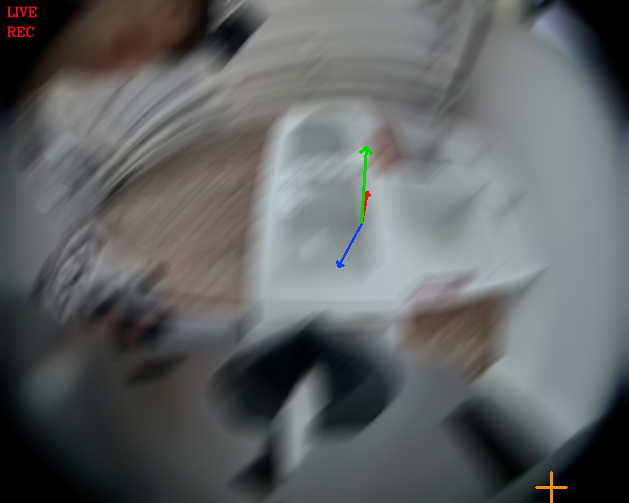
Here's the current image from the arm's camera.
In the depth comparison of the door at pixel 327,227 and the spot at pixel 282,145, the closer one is the door at pixel 327,227.
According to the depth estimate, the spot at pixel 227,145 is 899 millimetres from the camera.
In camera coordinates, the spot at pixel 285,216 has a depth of 311 millimetres.
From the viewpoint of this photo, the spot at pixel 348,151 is 342 millimetres away.
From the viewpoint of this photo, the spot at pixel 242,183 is 760 millimetres away.
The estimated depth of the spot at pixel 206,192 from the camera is 781 millimetres.
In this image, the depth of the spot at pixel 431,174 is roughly 325 millimetres.
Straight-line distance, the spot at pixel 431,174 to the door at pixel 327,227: 343 millimetres.
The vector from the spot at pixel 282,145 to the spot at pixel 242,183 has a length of 516 millimetres.
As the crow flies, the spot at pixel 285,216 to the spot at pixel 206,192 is 833 millimetres.
